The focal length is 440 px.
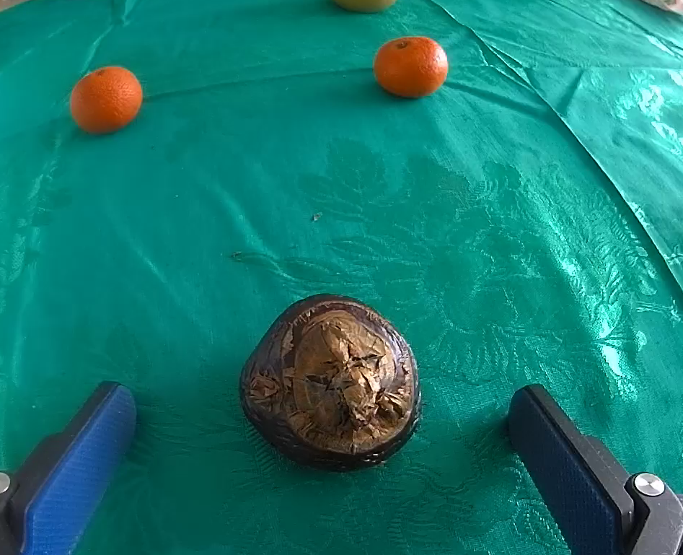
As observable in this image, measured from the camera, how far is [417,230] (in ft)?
0.49

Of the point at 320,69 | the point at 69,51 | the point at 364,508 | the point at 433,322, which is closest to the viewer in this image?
the point at 364,508

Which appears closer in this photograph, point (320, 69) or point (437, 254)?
point (437, 254)

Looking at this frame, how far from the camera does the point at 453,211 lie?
0.510ft

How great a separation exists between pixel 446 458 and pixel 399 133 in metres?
0.13

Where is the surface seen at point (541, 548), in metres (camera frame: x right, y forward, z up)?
(0.053, 0.092, -0.071)

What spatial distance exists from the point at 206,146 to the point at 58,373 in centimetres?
10.6

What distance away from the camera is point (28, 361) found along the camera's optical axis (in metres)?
0.11

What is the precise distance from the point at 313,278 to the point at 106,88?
0.13m

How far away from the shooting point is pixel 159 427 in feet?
0.35

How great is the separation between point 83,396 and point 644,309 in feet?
0.61

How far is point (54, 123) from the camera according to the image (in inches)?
7.17

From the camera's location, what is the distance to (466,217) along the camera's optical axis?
0.15 meters

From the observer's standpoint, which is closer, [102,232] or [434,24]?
[102,232]

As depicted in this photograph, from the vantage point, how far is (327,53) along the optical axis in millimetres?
219

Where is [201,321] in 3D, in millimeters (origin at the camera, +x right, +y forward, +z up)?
(-41, 127, -13)

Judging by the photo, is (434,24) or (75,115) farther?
(434,24)

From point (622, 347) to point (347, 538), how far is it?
10.4 centimetres

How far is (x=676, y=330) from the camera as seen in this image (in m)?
0.13

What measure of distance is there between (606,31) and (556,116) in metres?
0.19

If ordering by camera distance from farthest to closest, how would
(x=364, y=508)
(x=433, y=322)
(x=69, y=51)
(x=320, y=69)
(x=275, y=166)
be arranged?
(x=69, y=51)
(x=320, y=69)
(x=275, y=166)
(x=433, y=322)
(x=364, y=508)

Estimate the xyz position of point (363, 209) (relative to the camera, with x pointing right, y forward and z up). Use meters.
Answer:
(0.008, 0.154, 0.024)

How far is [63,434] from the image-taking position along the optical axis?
0.266ft
